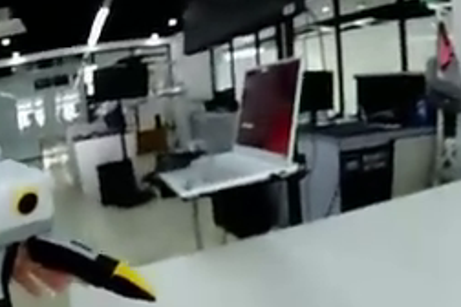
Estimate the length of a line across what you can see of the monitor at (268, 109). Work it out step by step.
Real span ≈ 21.0 cm
Edges: (264, 149), (274, 62)
Span in pixels = √((274 − 264)² + (149 − 62)²) = 88 px
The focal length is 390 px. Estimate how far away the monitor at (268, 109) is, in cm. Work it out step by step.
Distance = focal length × real span / span in pixels = 390 × 21.0 / 88 = 93.1 cm
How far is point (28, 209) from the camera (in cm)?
26.2
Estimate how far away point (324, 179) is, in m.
2.294
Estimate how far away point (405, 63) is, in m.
3.437
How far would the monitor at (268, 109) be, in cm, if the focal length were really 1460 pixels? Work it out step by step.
Distance = focal length × real span / span in pixels = 1460 × 21.0 / 88 = 348.4 cm
